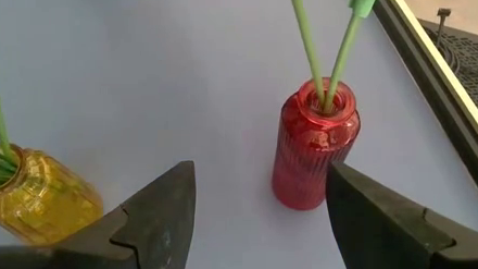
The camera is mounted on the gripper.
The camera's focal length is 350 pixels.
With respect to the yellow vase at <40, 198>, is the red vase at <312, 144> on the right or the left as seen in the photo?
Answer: Right.
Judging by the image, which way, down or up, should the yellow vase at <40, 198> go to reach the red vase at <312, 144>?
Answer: Up.
